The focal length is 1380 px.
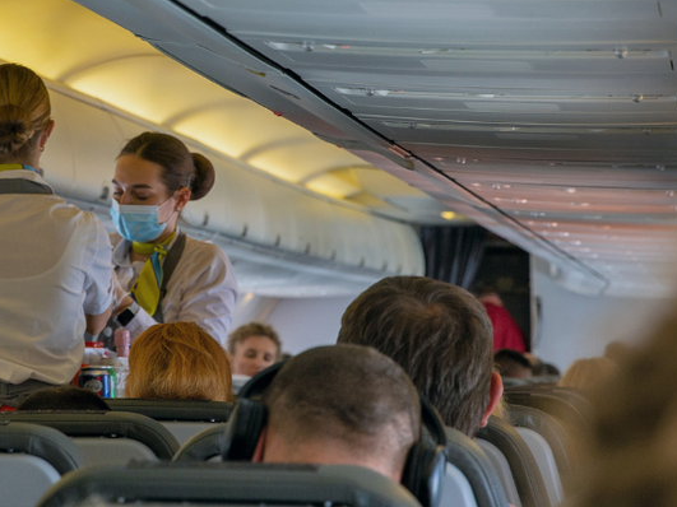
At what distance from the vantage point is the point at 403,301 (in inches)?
148

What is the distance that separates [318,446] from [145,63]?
11066mm

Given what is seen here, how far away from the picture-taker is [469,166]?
9080 millimetres

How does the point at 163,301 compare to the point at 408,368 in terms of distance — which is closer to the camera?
the point at 408,368

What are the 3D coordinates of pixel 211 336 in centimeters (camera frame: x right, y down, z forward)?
(-44, 29, 481)

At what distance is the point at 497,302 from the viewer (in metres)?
20.8

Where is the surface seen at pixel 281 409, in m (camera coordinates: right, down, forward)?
(-0.11, 0.31, 2.76)

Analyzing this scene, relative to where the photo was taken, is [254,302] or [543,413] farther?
[254,302]

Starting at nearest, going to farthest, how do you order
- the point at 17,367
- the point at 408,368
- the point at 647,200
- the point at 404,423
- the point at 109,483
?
the point at 109,483 → the point at 404,423 → the point at 408,368 → the point at 17,367 → the point at 647,200

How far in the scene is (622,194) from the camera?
10207 millimetres

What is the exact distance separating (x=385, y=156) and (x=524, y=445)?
4487 millimetres

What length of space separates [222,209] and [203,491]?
13.0 m

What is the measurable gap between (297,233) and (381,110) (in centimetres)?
1150

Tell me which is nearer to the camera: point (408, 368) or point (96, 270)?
point (408, 368)

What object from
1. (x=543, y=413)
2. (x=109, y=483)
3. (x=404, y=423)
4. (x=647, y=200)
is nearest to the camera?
(x=109, y=483)

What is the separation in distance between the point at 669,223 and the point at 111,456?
31.3ft

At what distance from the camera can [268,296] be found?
28037 millimetres

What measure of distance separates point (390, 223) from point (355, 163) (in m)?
4.17

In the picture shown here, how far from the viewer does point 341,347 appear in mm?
2768

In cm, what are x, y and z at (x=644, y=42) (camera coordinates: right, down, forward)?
(104, -73, 492)

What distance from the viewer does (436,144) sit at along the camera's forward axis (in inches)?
318

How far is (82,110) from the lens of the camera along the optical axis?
38.2 ft

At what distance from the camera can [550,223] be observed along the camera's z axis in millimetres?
13393
